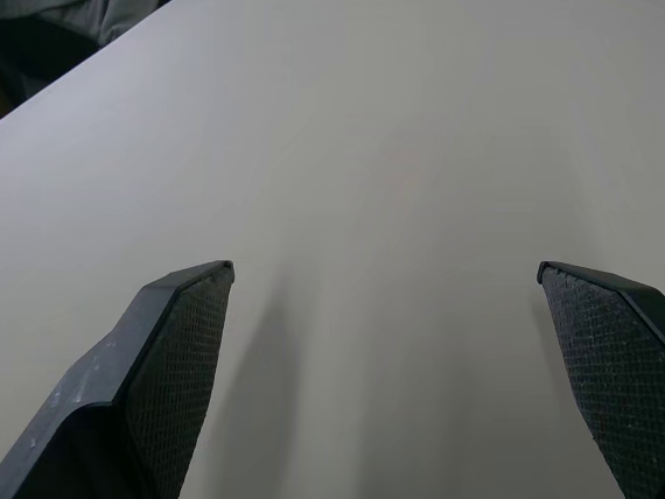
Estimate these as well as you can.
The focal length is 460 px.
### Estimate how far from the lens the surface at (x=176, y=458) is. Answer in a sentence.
It's roughly 0.072 m from the lens.

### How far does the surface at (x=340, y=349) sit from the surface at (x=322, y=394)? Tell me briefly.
0.013 m or so.

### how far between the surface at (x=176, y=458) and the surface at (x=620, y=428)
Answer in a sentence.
The distance is about 0.070 m.

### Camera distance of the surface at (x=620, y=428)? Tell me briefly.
0.071 m from the camera.

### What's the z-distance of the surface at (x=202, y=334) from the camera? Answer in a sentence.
The surface at (x=202, y=334) sits about 0.085 m away.

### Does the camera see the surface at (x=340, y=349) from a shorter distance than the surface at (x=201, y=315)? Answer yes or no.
No.

